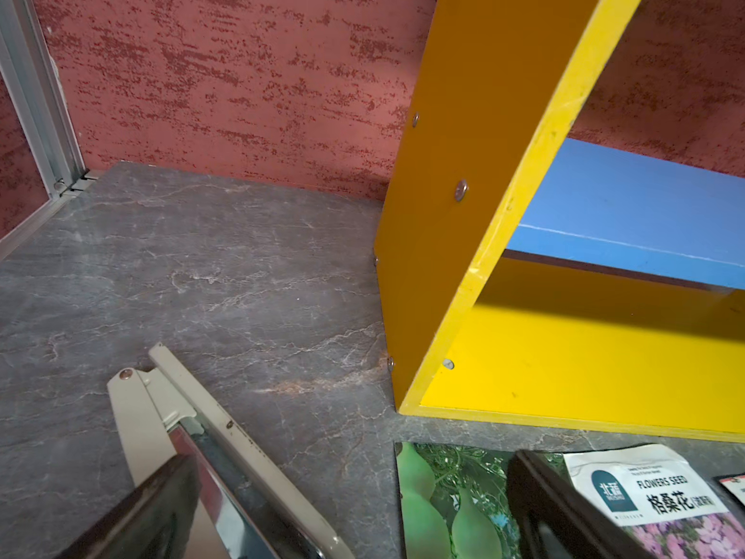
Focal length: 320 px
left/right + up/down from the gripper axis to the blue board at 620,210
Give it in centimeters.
Go 14.5 cm right and 4.3 cm up.
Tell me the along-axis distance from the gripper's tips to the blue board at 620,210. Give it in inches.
Still 4.3 in.
